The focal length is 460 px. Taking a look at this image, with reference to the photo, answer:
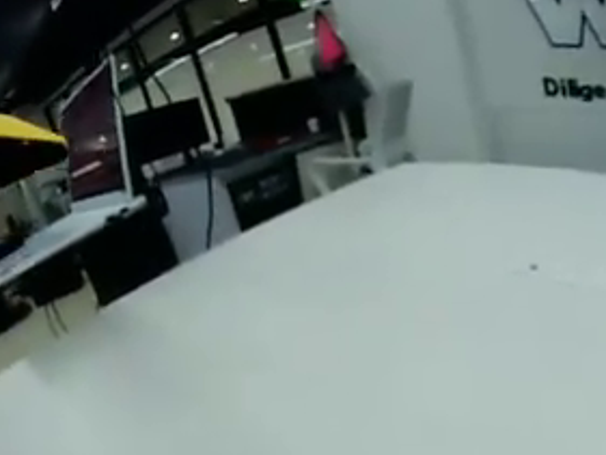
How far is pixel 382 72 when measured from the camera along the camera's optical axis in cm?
229.4

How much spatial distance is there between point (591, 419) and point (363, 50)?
7.769 feet

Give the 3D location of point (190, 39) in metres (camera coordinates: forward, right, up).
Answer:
(4.023, -0.968, 1.852)

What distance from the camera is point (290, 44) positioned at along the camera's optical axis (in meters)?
3.523

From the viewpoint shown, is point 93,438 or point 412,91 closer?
point 93,438

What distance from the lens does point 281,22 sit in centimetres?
350.1

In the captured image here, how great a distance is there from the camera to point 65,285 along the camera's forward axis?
127.72 inches

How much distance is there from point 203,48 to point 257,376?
13.687 feet

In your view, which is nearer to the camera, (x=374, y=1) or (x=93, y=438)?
(x=93, y=438)

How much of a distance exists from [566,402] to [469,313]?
0.459 ft

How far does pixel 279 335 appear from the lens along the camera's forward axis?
408 millimetres

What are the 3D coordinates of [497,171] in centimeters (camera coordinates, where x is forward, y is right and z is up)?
(94.3, 42.1, 14.6)

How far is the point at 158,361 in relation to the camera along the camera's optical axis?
40.3cm

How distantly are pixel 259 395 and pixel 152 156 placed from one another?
2567 mm

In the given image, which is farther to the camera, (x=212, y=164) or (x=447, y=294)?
(x=212, y=164)

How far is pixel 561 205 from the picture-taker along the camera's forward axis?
2.140 ft

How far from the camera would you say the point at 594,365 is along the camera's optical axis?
0.278 metres

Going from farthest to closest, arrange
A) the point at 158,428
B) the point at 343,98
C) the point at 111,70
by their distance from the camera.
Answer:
the point at 343,98
the point at 111,70
the point at 158,428

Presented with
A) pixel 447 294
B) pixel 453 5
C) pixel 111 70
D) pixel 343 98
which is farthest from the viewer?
pixel 343 98

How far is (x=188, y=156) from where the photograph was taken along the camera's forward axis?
284.0 centimetres

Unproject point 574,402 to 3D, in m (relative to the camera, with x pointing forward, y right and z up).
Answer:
(0.247, 0.183, -0.098)

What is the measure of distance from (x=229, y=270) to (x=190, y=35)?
402.1cm

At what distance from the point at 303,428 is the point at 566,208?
0.585m
